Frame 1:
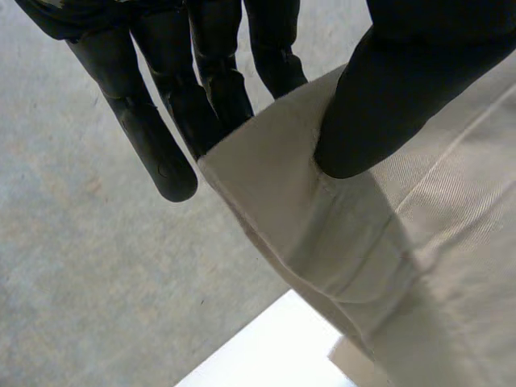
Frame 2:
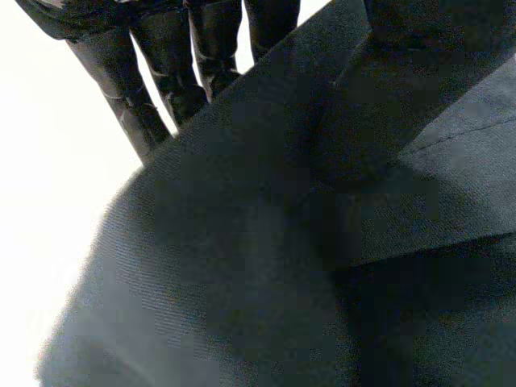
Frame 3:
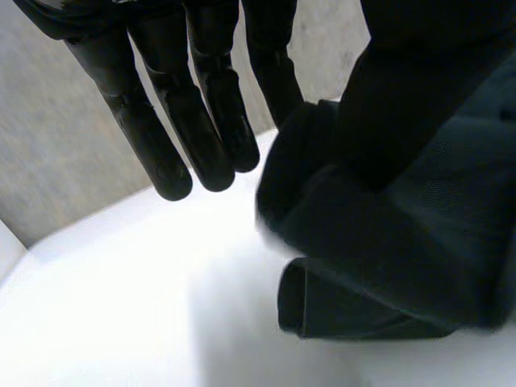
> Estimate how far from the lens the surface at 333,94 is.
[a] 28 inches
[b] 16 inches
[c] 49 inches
[a] 28 inches
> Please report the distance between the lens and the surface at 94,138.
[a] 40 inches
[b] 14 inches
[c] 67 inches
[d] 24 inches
[d] 24 inches
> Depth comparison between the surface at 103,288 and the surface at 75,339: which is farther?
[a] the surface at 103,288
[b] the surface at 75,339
[a] the surface at 103,288
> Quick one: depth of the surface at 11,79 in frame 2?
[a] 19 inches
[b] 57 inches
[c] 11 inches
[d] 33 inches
[a] 19 inches
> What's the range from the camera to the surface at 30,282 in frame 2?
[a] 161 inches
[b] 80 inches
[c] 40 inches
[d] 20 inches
[d] 20 inches
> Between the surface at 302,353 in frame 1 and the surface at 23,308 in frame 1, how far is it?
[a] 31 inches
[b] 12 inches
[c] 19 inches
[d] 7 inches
[c] 19 inches
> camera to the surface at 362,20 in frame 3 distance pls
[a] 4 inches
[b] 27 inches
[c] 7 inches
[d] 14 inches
[b] 27 inches
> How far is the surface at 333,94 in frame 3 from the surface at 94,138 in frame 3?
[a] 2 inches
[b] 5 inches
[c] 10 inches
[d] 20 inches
[d] 20 inches
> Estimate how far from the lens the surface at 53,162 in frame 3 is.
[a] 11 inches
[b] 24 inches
[b] 24 inches
